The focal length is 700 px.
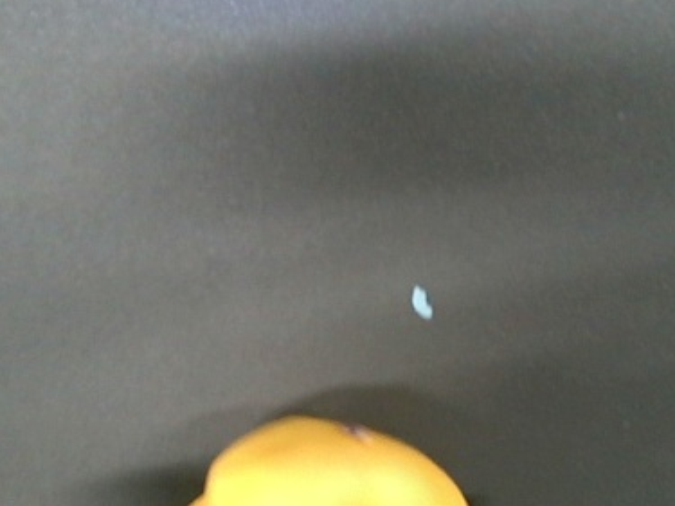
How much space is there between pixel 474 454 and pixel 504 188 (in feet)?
0.213

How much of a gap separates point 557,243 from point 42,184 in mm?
106

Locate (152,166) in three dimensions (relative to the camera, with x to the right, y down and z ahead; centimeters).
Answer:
(-3.7, -1.7, 14.4)

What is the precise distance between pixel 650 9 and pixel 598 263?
0.051m

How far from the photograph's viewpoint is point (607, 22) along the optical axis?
5.24 inches

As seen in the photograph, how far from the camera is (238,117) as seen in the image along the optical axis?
0.141 meters

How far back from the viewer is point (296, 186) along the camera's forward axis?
5.68 inches

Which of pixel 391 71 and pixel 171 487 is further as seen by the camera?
pixel 171 487

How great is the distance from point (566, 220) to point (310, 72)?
6.0 centimetres

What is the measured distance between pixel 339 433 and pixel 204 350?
0.036 metres

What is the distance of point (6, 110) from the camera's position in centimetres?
14.1

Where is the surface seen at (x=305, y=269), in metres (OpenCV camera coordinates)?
(-0.007, 0.004, 0.150)

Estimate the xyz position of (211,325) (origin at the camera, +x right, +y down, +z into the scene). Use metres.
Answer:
(-0.027, 0.016, 0.154)

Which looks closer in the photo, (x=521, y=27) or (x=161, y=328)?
(x=521, y=27)

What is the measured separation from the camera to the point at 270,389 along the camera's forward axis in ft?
0.520

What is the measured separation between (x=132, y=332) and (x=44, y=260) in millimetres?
23

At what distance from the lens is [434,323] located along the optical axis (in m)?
0.153

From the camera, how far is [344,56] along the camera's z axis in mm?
137

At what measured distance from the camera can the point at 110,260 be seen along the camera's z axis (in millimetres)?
150

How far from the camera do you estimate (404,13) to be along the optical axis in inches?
5.27
